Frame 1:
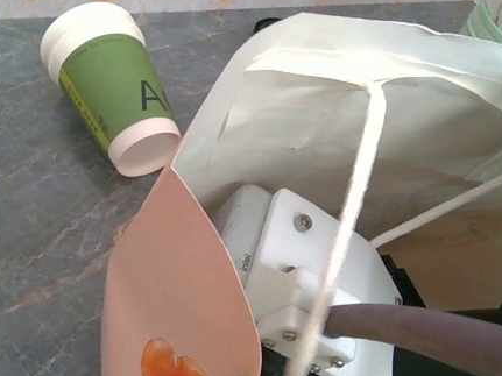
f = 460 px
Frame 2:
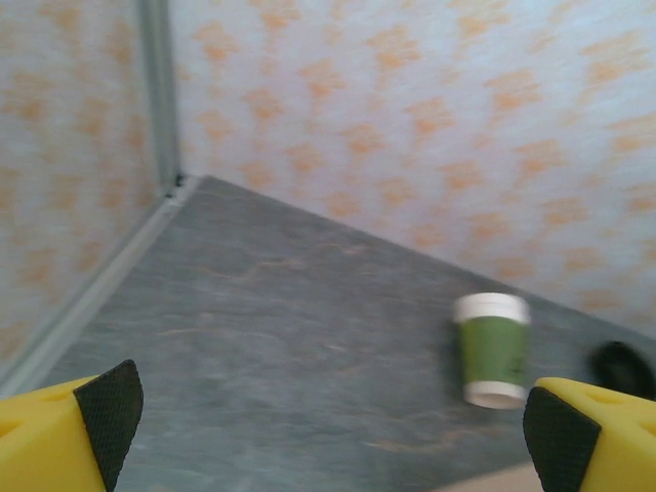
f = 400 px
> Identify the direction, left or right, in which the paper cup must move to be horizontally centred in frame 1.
Right.
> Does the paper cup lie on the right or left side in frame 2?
Right.
